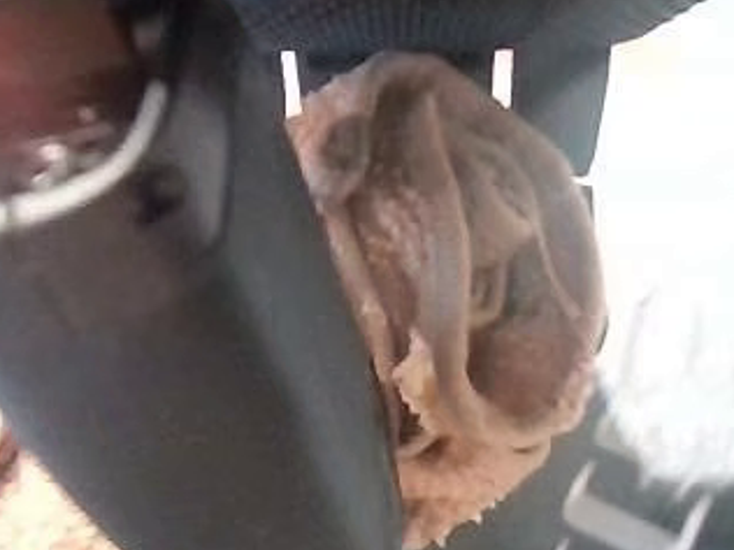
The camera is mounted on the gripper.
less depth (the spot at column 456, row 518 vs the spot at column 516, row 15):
spot at column 516, row 15
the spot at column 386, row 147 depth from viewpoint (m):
0.096
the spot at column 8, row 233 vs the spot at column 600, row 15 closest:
spot at column 8, row 233
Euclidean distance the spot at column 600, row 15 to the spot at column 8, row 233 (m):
0.064
